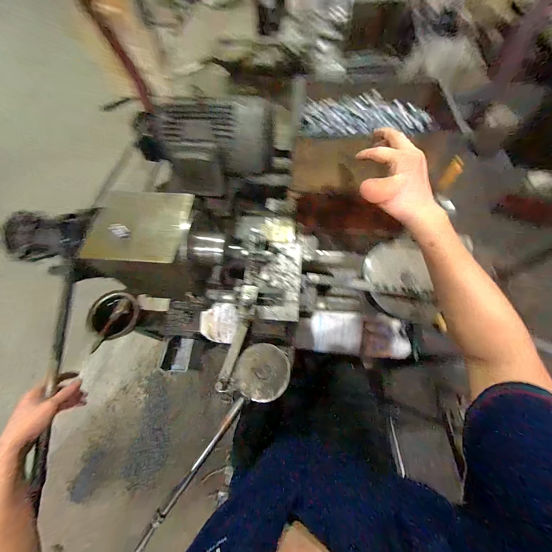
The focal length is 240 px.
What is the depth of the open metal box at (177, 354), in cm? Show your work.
Edges: (181, 336), (173, 372)
Real size: about 10.6 cm
Size in the image = sqrt((181 - 173)^2 + (372 - 336)^2) = 37 px
Distance = focal length * real size / size in the image = 240 * 10.6 / 37 = 68.8 cm
